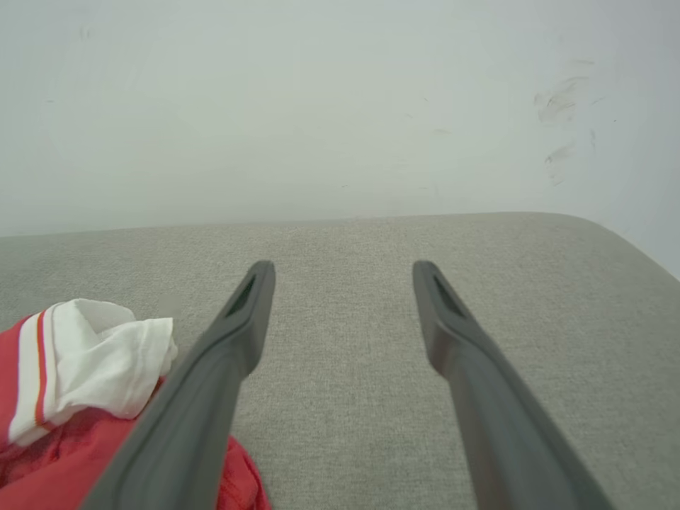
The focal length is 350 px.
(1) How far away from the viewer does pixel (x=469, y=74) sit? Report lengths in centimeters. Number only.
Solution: 53.0
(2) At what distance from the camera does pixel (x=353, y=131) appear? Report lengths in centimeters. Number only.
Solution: 57.8
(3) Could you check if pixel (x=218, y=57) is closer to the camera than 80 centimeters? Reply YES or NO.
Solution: YES
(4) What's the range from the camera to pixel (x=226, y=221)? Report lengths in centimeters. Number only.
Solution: 67.2
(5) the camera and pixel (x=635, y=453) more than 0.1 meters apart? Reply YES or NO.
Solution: YES
